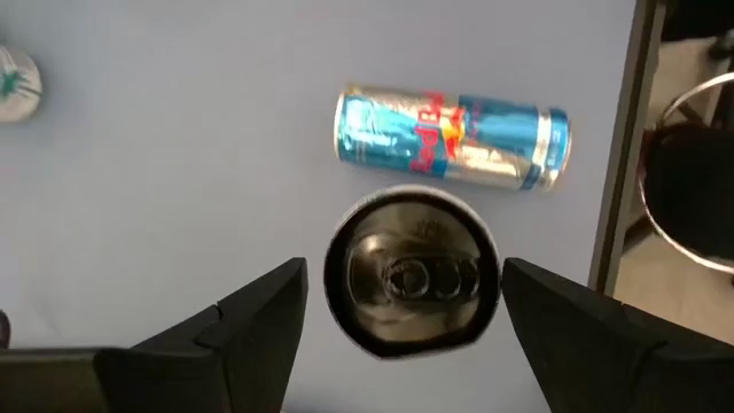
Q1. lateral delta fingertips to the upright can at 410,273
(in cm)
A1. Right by 0.2 centimetres

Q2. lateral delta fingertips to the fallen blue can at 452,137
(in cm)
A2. Right by 3.7 centimetres

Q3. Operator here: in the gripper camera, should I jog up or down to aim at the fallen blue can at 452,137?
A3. Up

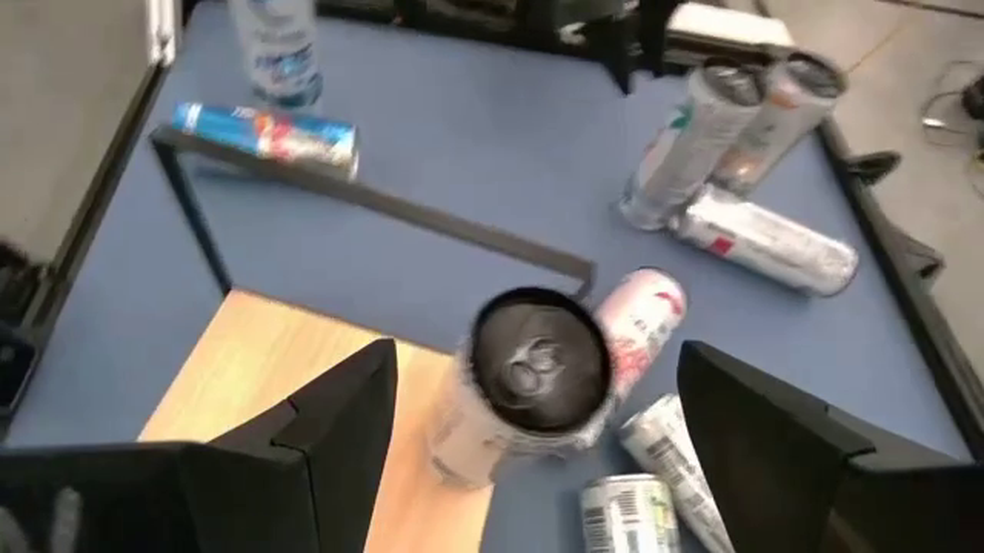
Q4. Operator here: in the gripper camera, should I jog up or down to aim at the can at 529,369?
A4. Down

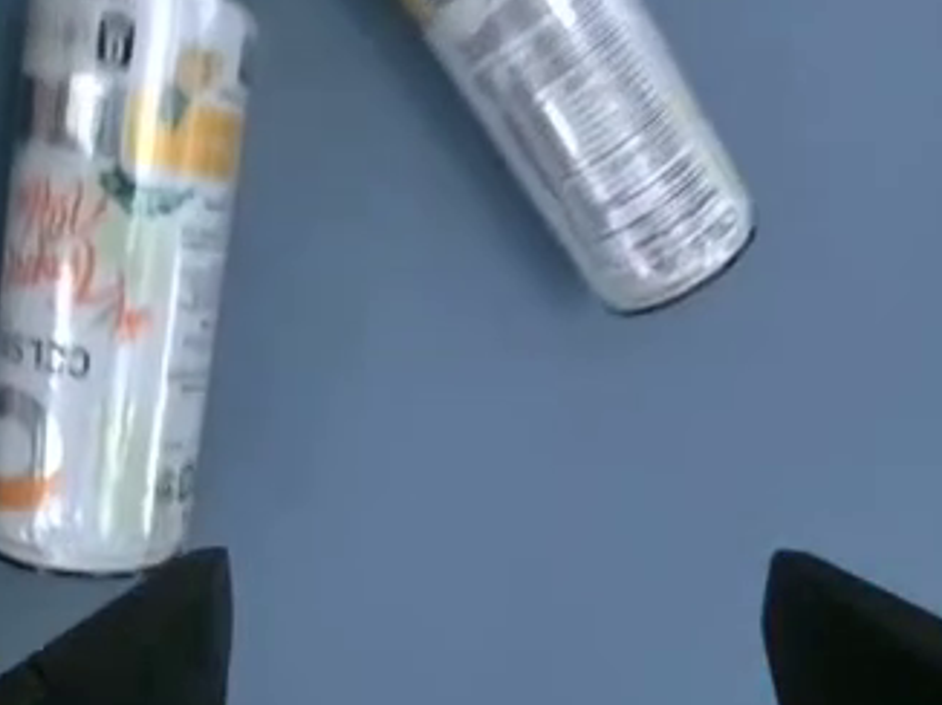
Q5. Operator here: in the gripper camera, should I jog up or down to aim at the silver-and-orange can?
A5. Up

